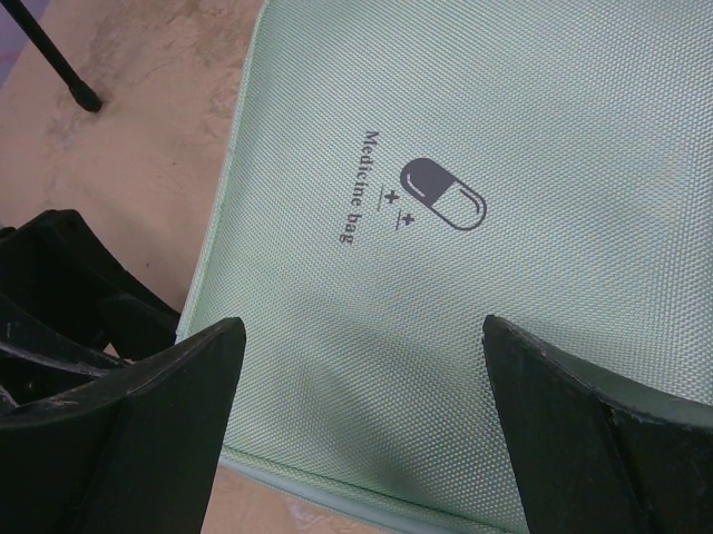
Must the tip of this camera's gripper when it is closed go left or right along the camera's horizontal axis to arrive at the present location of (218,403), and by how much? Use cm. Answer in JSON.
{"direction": "left", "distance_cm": 4.1}

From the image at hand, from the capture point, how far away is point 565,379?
0.089 metres

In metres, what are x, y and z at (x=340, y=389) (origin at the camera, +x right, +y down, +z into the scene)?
(-0.010, 0.046, 0.172)

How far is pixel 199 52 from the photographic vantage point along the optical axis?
14.99 inches

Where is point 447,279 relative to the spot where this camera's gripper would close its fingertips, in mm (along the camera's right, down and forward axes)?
(32, -16, 16)

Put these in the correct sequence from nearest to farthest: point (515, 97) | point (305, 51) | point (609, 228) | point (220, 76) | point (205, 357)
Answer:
point (205, 357)
point (609, 228)
point (515, 97)
point (305, 51)
point (220, 76)

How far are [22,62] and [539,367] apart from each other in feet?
2.036

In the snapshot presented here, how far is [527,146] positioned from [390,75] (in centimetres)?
6.9

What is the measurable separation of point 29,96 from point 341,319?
0.497 m

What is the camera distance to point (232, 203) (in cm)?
21.3

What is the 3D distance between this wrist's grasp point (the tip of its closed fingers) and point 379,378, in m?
0.029

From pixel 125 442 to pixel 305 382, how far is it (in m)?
0.105

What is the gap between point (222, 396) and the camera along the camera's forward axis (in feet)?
0.421

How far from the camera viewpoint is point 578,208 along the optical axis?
0.501 feet

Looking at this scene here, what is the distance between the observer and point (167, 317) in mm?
257

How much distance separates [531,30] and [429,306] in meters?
0.118

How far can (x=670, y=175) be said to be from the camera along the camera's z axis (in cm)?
14.5

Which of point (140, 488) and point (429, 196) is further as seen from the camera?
point (429, 196)

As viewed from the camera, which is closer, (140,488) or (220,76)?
(140,488)

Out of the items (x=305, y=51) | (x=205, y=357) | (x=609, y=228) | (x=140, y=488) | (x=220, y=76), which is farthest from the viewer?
(x=220, y=76)

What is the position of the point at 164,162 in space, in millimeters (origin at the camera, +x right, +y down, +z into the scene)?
(-171, -95, 371)

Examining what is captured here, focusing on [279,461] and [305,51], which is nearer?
[279,461]

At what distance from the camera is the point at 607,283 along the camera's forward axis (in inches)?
5.70

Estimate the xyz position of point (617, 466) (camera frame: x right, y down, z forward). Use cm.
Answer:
(4.1, 3.1, 7.0)

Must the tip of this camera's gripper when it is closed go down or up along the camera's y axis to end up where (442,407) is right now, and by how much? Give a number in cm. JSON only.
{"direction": "down", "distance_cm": 3.0}

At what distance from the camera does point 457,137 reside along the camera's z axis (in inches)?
6.88

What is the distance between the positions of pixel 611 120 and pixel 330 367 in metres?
0.139
